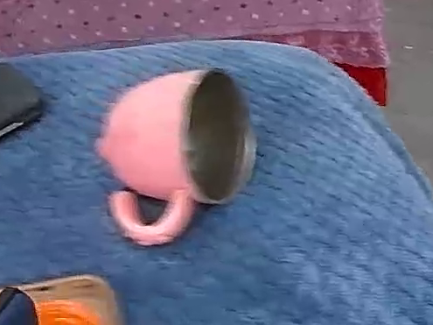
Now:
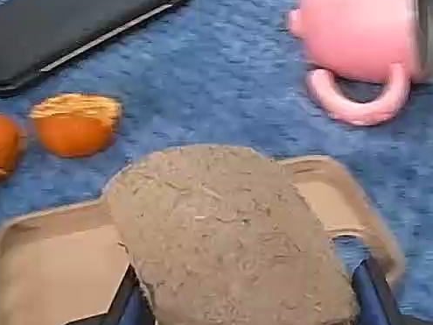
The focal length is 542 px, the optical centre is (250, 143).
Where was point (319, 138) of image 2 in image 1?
[102, 258]
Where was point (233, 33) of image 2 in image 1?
[67, 150]
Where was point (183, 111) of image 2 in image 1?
[1, 228]
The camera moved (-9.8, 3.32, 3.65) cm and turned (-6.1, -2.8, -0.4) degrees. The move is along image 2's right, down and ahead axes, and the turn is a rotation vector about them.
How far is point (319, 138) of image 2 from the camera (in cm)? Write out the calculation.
Same point in image 1: (102, 258)
Lens distortion: too large to triangulate
Depth by eye ≈ 25.3 cm
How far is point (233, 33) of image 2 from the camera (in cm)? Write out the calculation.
Same point in image 1: (67, 150)
Lens distortion: too large to triangulate
Depth by eye ≈ 33.2 cm
